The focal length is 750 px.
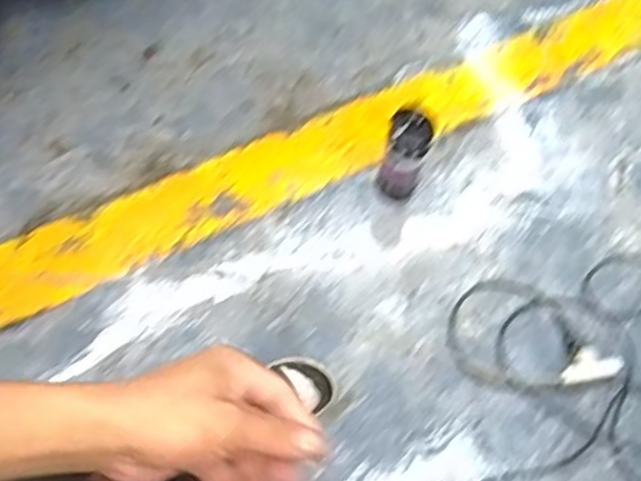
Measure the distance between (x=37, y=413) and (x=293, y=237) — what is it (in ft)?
3.42

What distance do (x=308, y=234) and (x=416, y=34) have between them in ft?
1.70

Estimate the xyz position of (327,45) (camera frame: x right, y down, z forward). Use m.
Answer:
(0.016, -0.414, 1.597)

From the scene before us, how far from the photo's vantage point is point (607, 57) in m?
1.59

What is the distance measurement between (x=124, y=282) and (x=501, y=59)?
2.960 feet

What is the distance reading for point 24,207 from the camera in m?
1.44

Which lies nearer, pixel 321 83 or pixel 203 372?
pixel 203 372

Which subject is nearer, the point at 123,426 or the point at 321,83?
the point at 123,426

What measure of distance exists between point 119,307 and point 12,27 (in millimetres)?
648

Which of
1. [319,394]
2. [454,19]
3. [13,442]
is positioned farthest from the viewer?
[454,19]

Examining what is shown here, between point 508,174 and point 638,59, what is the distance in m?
0.41

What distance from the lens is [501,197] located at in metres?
1.47

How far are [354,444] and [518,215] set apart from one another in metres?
0.55

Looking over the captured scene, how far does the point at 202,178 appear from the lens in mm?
1466

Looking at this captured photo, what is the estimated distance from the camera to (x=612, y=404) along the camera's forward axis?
129.9cm

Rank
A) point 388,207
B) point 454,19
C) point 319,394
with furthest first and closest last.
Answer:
1. point 454,19
2. point 388,207
3. point 319,394

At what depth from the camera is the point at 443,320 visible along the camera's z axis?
1.36 metres

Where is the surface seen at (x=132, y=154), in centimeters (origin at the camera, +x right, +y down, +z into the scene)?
(-36.6, -16.8, 148.3)

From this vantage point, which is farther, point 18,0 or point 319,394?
point 18,0

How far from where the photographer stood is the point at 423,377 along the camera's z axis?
4.323 ft

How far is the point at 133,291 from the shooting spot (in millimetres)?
1385

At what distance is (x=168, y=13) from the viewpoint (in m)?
1.61

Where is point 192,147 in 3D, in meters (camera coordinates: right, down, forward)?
(-0.254, -0.184, 1.505)
